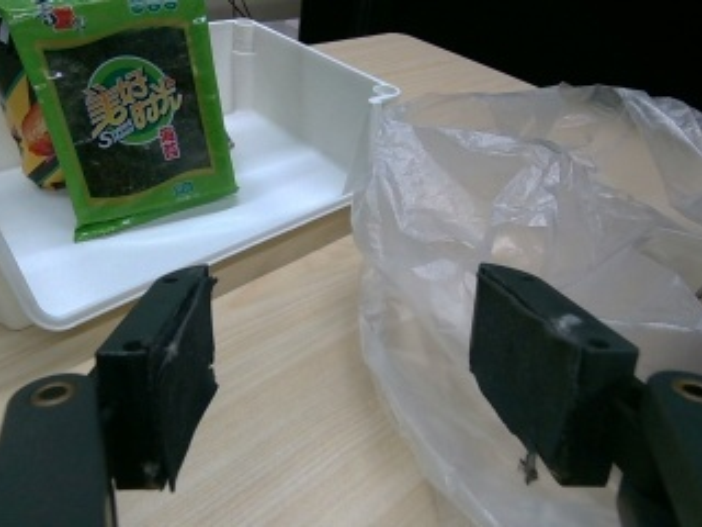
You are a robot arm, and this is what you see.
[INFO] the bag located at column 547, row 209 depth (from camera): 0.176 meters.
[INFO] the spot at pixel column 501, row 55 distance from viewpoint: 1.252 meters.
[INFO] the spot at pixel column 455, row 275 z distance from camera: 0.194 meters.
